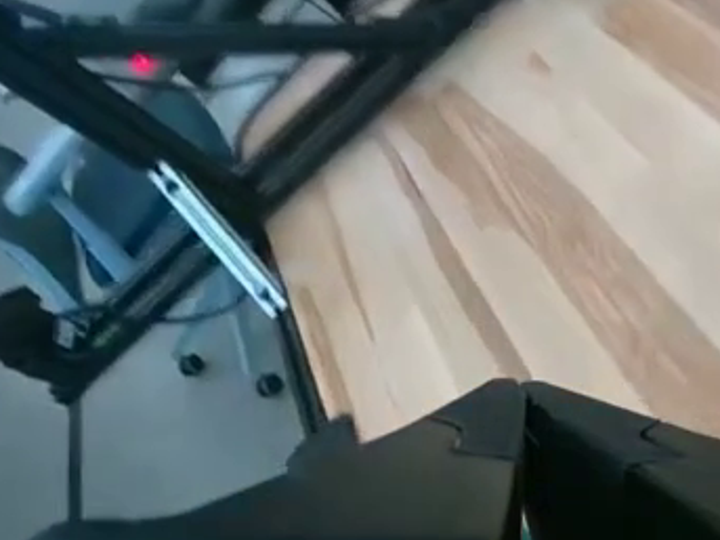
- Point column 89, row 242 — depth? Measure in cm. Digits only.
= 148.7
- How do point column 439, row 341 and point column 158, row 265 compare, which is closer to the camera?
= point column 439, row 341
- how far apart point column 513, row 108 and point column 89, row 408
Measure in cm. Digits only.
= 224.5
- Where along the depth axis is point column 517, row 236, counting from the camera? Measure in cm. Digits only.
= 44.2
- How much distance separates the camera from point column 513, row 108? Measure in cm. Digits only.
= 50.1
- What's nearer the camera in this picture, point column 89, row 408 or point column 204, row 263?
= point column 204, row 263
